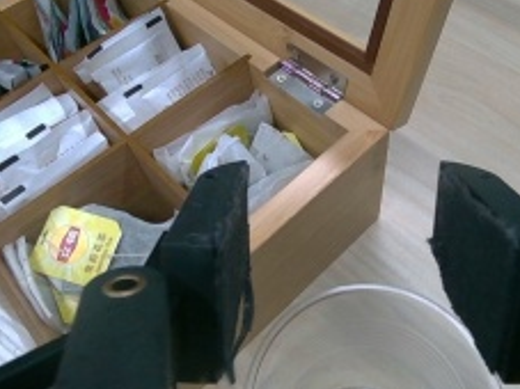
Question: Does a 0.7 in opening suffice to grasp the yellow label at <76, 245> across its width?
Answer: No

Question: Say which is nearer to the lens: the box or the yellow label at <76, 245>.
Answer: The nearer one is the yellow label.

